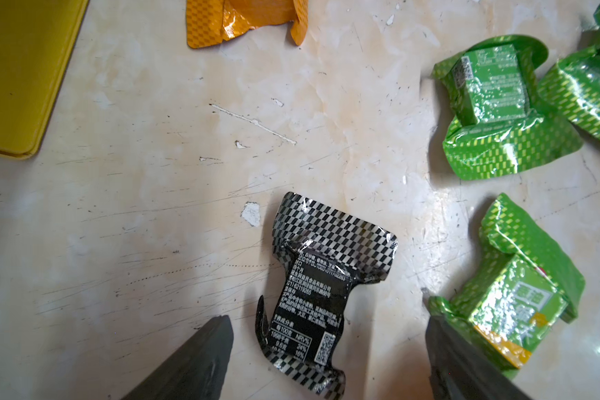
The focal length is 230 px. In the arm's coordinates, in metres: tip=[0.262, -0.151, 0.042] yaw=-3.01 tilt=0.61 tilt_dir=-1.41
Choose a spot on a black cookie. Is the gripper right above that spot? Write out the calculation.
Black cookie: pixel (311, 298)
Going straight down, the gripper lands at: (324, 315)
Offset right in the image ≈ -0.006 m
Offset up in the image ≈ 0.008 m
Image right, in the arm's axes = (cos(yaw), sin(yaw)) = (cos(-3.01), sin(-3.01)) = (-0.991, -0.131)
Image up, in the arm's axes = (-sin(yaw), cos(yaw)) = (0.131, -0.991)
Move = offset right * image right + offset up * image up = -0.006 * (-0.991, -0.131) + 0.008 * (0.131, -0.991) = (0.007, -0.007) m
Target = tip + move = (0.262, -0.151) + (0.007, -0.007) = (0.269, -0.158) m
Distance to move = sqrt(0.007^2 + (-0.007)^2) = 0.010 m
Lined up (within 0.02 m)? 0.010 < 0.02, so yes
